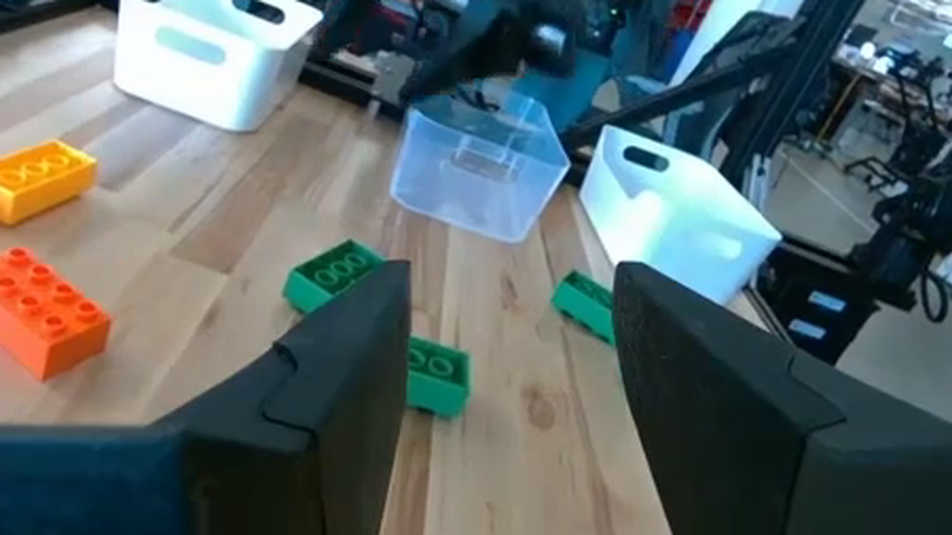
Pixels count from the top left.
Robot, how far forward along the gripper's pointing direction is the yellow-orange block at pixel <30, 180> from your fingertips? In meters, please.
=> Around 0.258 meters
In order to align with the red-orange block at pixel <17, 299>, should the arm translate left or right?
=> Left
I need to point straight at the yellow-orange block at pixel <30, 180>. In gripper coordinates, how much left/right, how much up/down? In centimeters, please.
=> Left by 25.1 centimeters / down by 7.6 centimeters
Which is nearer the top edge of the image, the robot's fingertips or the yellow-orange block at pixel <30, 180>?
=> The yellow-orange block at pixel <30, 180>
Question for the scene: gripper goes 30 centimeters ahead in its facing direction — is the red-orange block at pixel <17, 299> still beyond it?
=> No
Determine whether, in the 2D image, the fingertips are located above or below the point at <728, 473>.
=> Above
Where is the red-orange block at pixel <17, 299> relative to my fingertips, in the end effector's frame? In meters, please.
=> Left by 0.204 meters / down by 0.095 meters / forward by 0.163 meters
